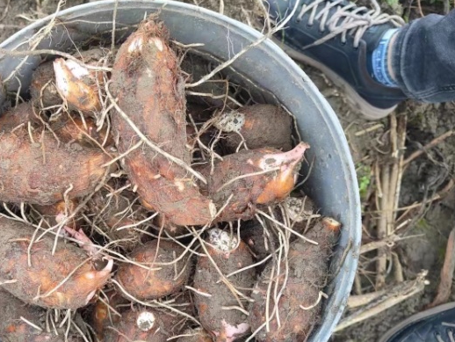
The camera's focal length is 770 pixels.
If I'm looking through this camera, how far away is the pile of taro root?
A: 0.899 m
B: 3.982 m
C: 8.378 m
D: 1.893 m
A

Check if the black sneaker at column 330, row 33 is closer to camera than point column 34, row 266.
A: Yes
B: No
B

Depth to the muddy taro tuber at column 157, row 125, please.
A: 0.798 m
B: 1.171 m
A

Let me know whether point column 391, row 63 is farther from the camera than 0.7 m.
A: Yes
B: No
A

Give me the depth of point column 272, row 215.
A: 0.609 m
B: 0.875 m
B

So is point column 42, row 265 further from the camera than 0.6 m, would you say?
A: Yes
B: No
A

